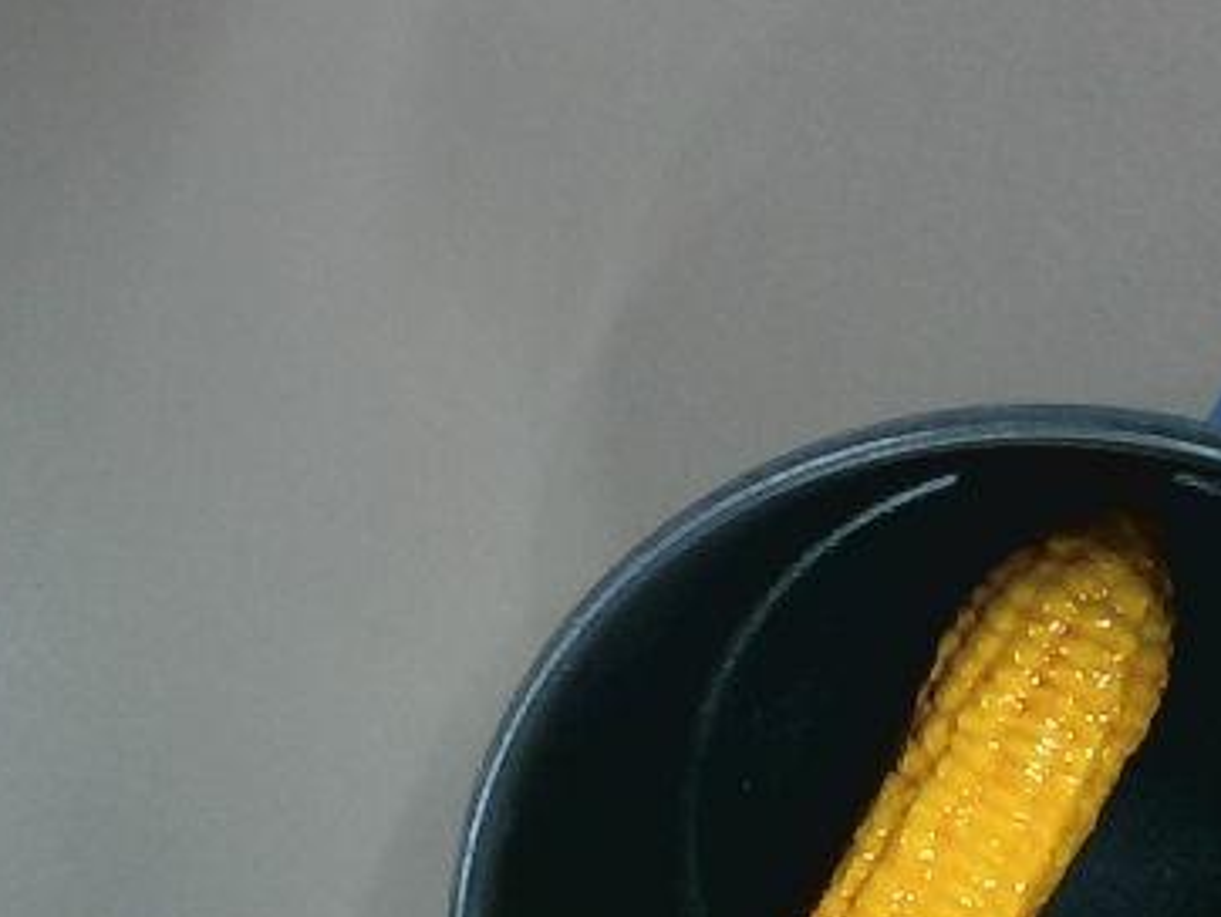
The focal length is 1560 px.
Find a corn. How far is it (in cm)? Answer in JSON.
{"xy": [1043, 689], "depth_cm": 24.8}
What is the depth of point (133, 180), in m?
0.335
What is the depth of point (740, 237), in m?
0.295
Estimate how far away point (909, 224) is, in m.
0.286
